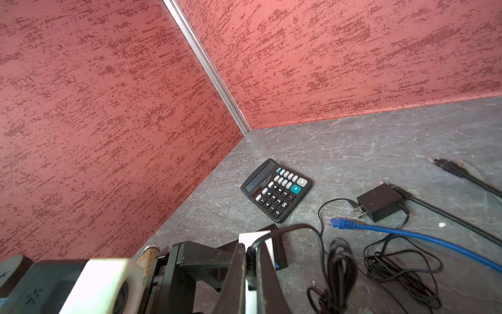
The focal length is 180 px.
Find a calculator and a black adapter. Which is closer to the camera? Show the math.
Calculator: at (276, 188), depth: about 41.9 cm
Black adapter: at (380, 201), depth: about 26.7 cm
Comparison: 26.7 < 41.9
Closer to the camera: black adapter
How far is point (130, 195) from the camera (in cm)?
62.4
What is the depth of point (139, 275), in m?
0.103
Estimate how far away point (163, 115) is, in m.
0.690
